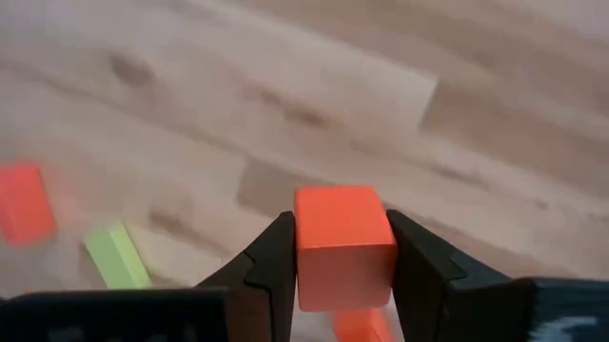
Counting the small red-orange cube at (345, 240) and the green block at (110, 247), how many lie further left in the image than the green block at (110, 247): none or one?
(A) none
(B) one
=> (A)
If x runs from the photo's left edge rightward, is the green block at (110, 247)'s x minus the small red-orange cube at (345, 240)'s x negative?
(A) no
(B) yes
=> (B)
